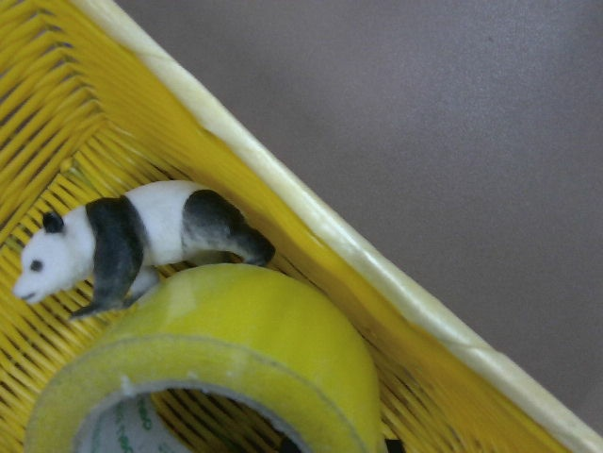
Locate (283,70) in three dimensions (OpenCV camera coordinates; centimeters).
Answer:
(-0.9, -7.2, 20.4)

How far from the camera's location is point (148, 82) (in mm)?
145

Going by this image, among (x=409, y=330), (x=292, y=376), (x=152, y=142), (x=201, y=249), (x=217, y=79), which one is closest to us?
(x=292, y=376)

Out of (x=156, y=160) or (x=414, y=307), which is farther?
(x=156, y=160)

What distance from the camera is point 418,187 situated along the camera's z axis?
201 millimetres

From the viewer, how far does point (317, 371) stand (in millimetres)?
117

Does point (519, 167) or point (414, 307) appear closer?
point (414, 307)

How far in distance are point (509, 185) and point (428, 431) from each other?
115 millimetres

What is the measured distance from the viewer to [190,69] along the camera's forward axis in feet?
0.67

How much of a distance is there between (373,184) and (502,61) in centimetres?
8.3

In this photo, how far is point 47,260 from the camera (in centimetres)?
15.6

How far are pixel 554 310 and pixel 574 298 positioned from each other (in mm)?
11

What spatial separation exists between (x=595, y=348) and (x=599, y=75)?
0.411 ft

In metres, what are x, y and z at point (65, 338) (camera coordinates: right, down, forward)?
(-0.105, 0.050, 0.193)

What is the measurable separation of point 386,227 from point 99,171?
0.434 feet

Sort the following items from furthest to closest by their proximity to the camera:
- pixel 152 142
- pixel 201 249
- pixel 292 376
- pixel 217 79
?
1. pixel 217 79
2. pixel 152 142
3. pixel 201 249
4. pixel 292 376

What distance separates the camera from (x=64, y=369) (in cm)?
12.1

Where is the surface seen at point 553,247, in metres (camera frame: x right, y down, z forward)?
(0.115, 0.010, 0.199)

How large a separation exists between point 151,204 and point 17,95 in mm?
67

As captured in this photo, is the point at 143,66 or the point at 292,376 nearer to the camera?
the point at 292,376

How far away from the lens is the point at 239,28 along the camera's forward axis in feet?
0.67

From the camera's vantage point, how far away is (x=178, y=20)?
20.5 cm

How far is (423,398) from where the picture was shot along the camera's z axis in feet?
0.60
